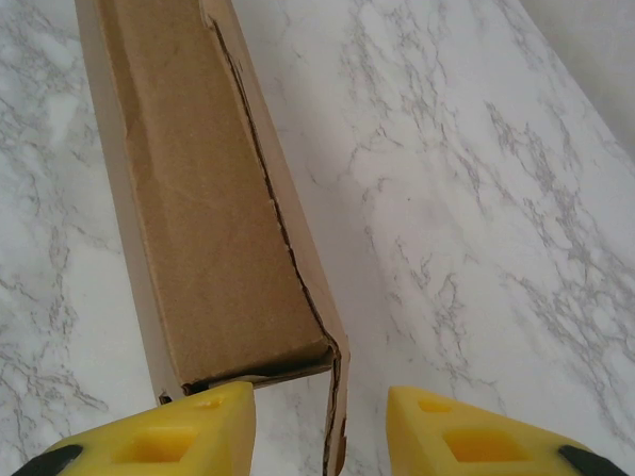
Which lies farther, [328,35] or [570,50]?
[570,50]

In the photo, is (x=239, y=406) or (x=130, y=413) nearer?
(x=239, y=406)

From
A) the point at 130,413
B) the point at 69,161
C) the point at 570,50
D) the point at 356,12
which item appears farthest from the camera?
the point at 570,50

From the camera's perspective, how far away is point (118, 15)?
15.7 centimetres

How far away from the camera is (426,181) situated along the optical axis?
38.7 centimetres

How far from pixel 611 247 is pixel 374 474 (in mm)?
349

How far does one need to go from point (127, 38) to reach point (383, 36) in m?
0.347

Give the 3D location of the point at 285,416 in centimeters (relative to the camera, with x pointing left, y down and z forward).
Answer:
(2.1, 11.8, 27.3)

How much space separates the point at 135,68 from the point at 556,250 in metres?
0.405

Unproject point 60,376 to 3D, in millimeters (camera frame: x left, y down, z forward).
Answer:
(149, 80, 241)

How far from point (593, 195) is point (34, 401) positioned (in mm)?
536

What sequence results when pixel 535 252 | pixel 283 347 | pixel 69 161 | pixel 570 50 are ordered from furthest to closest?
pixel 570 50 → pixel 535 252 → pixel 69 161 → pixel 283 347

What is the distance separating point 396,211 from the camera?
363 mm

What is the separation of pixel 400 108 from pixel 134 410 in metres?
0.339

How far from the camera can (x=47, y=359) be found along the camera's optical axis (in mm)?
242

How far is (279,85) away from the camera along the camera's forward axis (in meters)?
0.371

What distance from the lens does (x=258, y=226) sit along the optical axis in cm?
14.0

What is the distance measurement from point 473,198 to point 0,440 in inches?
15.43

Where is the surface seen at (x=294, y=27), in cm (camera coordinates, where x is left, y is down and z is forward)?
(2.2, -20.2, 40.2)

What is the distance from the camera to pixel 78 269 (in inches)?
10.40

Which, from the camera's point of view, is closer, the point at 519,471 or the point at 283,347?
the point at 519,471

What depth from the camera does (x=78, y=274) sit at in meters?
0.263

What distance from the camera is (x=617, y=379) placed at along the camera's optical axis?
1.237ft
